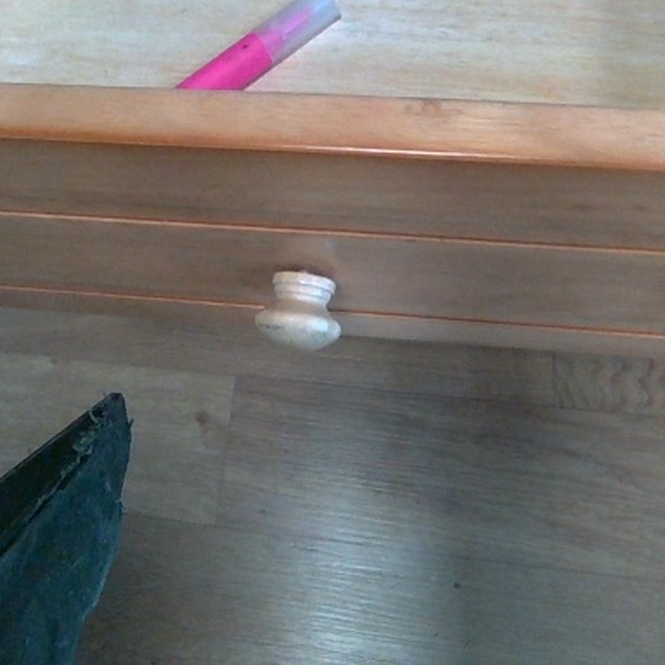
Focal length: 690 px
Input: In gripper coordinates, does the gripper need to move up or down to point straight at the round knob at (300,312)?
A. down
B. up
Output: A. down
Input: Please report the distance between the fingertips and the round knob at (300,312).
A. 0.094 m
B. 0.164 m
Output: A. 0.094 m
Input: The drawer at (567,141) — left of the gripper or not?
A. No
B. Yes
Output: A. No
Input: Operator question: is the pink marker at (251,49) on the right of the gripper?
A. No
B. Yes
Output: A. No
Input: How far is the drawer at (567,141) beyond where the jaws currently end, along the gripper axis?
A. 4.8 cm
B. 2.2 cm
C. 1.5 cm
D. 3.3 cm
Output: A. 4.8 cm
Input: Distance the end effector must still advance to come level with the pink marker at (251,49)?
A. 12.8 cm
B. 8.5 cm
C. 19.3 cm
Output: C. 19.3 cm
